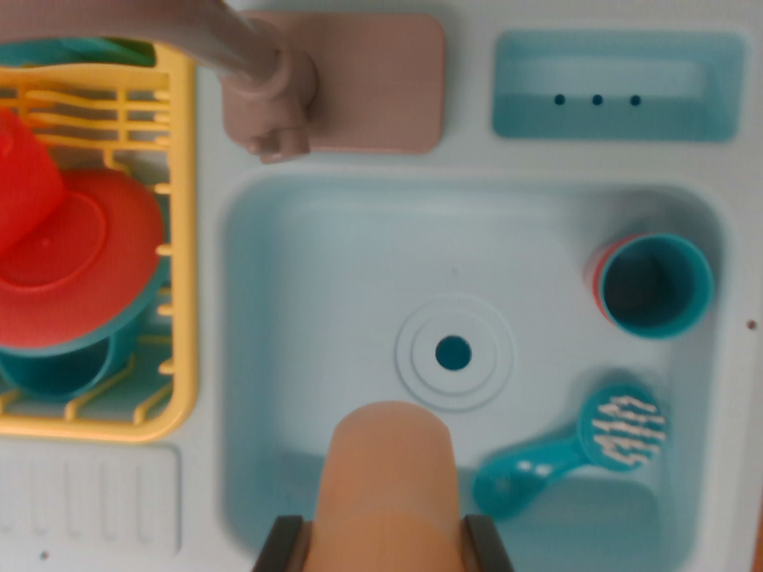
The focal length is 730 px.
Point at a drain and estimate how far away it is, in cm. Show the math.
Position in the image: (454, 354)
Endpoints: (443, 296), (465, 409)
Size in the image = √((465 - 443)² + (409 - 296)²) = 115 px
Actual size ≈ 5.8 cm
Distance from the camera = focal length · actual size / size in the image = 730 · 5.8 / 115 = 36.8 cm
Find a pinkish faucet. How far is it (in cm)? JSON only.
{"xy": [266, 76], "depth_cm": 22.7}
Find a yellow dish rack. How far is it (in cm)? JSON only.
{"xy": [104, 113], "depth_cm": 33.6}
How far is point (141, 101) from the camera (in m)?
0.333
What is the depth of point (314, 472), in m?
0.377
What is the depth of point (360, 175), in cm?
29.5
